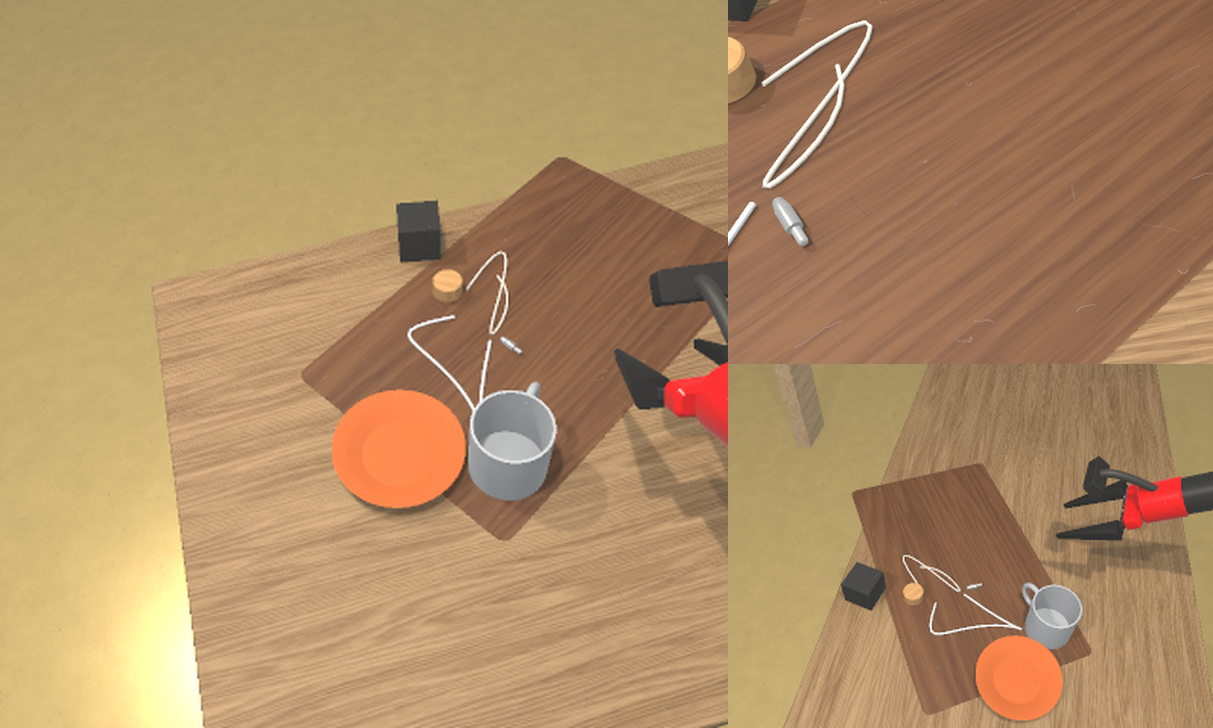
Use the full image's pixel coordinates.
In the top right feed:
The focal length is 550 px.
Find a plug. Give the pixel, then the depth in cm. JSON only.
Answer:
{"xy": [789, 220], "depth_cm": 29.2}

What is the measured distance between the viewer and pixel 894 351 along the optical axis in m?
0.26

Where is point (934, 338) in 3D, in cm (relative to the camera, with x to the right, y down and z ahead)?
(-1.8, 7.5, 26.5)

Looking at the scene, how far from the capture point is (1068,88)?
356mm

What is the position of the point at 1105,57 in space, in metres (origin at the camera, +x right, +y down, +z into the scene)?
(0.091, -0.084, 0.371)

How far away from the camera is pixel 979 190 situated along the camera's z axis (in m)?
0.31

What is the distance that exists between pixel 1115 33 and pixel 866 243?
0.740ft

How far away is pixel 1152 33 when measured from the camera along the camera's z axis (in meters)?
0.38

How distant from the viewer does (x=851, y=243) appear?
295 mm

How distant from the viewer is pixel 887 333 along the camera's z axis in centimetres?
26.7

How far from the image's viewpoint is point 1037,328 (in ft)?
0.88

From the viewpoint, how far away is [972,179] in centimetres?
31.7
